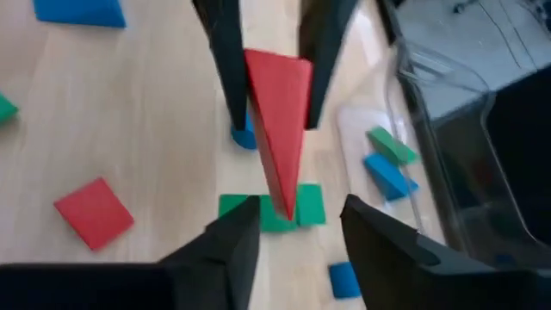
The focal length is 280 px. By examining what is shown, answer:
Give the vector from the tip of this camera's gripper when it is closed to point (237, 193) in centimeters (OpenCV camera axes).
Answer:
(-4.7, 1.4, 14.0)

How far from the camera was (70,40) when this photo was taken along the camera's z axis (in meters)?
0.231

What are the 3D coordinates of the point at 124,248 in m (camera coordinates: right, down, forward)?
(-0.108, 0.065, 0.195)

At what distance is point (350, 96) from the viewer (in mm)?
375

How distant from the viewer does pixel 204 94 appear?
0.894 feet

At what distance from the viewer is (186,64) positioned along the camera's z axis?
276 mm

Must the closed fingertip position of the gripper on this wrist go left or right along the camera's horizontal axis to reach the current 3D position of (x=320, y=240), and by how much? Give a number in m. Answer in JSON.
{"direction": "right", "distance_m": 0.031}

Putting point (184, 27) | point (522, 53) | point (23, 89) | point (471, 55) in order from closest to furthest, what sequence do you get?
point (23, 89), point (184, 27), point (471, 55), point (522, 53)

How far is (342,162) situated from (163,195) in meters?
0.197

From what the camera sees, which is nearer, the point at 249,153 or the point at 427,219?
the point at 249,153

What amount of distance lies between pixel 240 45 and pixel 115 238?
0.550ft

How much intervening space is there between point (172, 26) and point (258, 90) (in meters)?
0.234

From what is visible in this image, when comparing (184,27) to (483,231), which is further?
(483,231)

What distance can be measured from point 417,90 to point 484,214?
0.198 metres

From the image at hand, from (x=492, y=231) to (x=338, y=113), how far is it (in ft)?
0.731

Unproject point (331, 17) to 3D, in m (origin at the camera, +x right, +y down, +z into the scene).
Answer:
(0.020, -0.053, 0.106)

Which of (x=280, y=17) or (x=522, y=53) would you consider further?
(x=522, y=53)

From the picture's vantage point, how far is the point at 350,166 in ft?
1.072

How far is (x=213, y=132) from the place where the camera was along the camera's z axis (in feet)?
0.858

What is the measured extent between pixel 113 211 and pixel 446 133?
0.406 metres

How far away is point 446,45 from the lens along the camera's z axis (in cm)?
263.4

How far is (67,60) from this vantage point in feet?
0.735

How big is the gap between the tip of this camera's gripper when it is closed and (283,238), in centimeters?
15.6

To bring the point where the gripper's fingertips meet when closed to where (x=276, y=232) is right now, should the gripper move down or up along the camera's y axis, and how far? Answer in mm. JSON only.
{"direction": "down", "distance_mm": 50}

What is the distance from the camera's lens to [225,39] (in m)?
0.101

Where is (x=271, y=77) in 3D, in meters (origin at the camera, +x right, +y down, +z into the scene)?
(-0.002, -0.030, 0.106)

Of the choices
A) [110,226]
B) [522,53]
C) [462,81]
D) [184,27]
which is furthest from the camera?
[522,53]
